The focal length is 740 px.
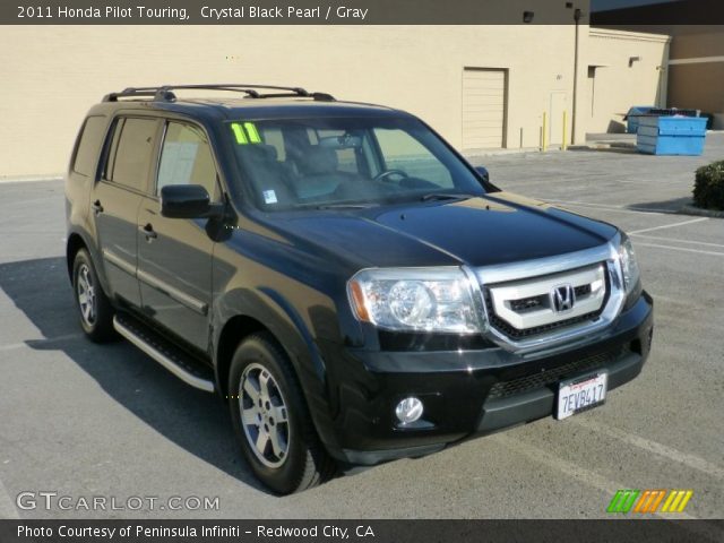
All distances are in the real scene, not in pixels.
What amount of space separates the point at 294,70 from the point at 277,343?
21057mm

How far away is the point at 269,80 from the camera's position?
22.8m

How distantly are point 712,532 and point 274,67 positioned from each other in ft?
70.4

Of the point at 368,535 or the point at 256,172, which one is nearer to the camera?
the point at 368,535

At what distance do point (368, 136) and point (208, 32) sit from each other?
18367 millimetres

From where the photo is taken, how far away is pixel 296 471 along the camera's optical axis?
334 centimetres

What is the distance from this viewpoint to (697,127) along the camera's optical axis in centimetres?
2506

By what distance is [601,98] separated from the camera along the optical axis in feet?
132

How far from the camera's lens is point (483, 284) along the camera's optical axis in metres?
3.12

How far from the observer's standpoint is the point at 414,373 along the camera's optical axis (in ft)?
9.66

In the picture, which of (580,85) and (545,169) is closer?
(545,169)

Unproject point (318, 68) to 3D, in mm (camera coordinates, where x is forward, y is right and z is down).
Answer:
(23766, -1390, -6482)

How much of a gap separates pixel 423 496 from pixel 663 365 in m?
2.43

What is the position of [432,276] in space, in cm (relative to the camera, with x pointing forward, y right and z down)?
(310, 29, 2)

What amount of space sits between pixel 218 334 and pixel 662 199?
39.1 ft

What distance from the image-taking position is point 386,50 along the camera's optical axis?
2517 cm

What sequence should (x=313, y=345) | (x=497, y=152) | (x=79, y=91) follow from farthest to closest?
(x=497, y=152)
(x=79, y=91)
(x=313, y=345)

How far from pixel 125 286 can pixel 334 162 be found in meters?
1.78

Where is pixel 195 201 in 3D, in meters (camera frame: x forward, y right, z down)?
(3.71, -0.83, -0.35)

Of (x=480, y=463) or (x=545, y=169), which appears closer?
(x=480, y=463)

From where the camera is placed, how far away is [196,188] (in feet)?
12.3

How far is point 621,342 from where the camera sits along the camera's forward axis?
3525mm

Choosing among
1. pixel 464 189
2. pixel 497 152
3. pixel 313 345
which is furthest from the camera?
pixel 497 152
